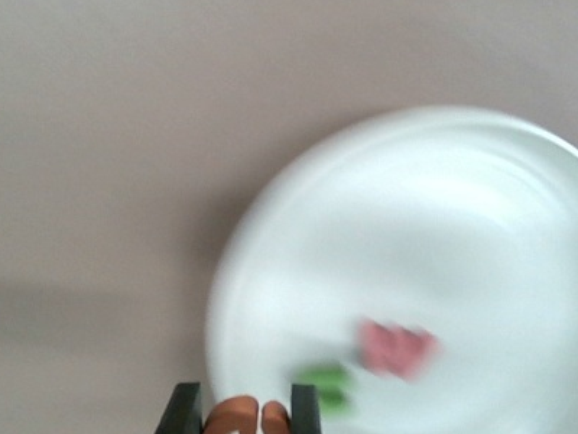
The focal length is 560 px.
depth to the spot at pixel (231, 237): 250 mm
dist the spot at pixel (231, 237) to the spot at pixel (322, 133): 61 mm
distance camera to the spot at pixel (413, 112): 238 mm
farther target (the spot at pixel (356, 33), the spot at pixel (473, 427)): the spot at pixel (473, 427)
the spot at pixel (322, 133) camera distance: 243 mm
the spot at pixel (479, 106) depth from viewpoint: 247 mm
